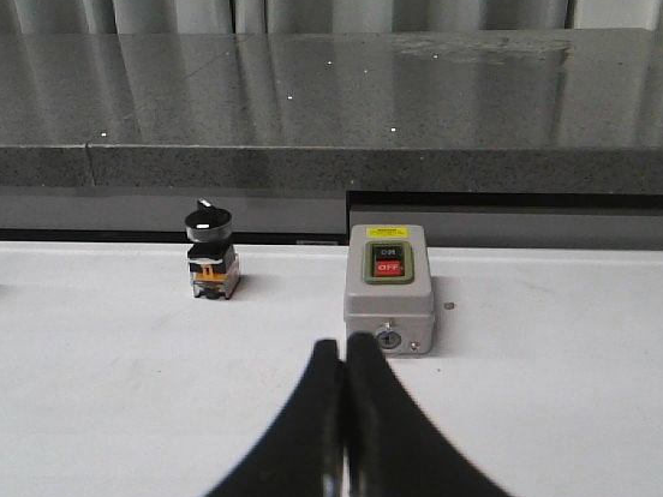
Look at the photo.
<question>Tell me which of the surface at x=199, y=130 and the surface at x=525, y=310 sits nearer to the lens.</question>
<answer>The surface at x=525, y=310.</answer>
<question>Compare the depth of the surface at x=226, y=366 and the surface at x=88, y=29; which is closer to the camera?</question>
<answer>The surface at x=226, y=366.</answer>
<question>Say how much deeper the surface at x=560, y=168 sits than the surface at x=109, y=411. Use centimetres. A rough figure will do.</question>
<answer>11cm.</answer>
<question>How far is the surface at x=520, y=462 from where the picture was taken? Use centimetres. A rough figure will do.</question>
<answer>32cm.</answer>
<question>Estimate the true distance between the surface at x=109, y=411 and the surface at x=560, y=168. Use centimetres. A rough figure will do.</question>
<answer>37cm.</answer>
<question>Judging from the image, how far is the surface at x=525, y=310 from the surface at x=520, y=462? Use centimetres. A rough figure will do.</question>
<answer>14cm.</answer>
